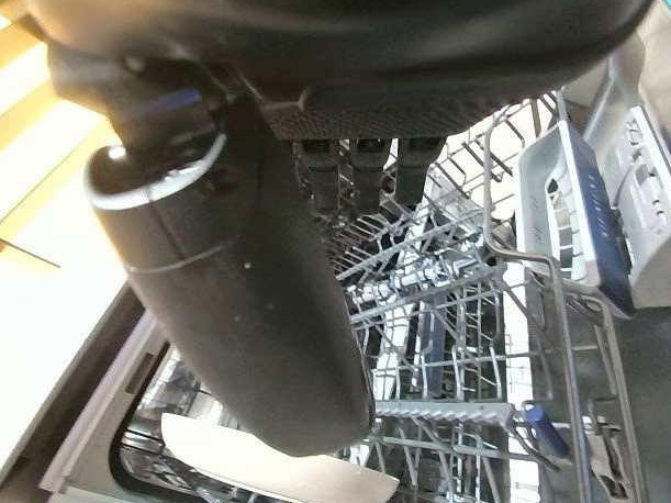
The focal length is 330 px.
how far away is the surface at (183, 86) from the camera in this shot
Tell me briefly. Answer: About 4.5 centimetres.
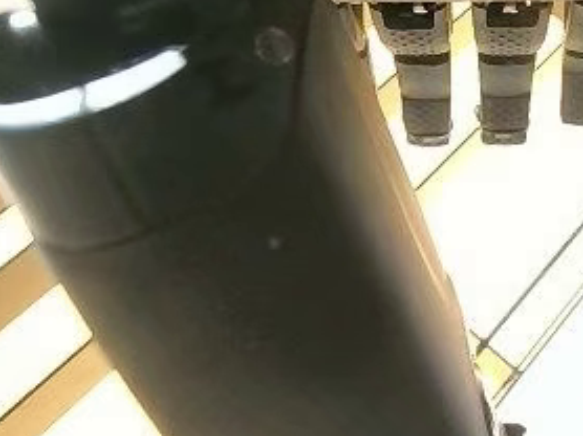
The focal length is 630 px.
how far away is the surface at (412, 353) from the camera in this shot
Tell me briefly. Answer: About 6.8 centimetres.
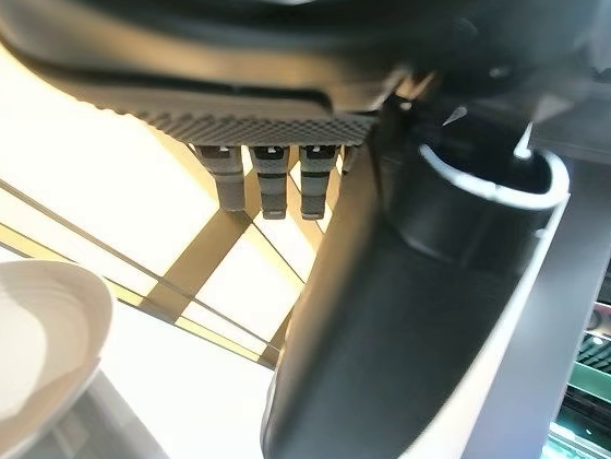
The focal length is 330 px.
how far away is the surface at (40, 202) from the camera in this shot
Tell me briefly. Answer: About 53.2 centimetres.
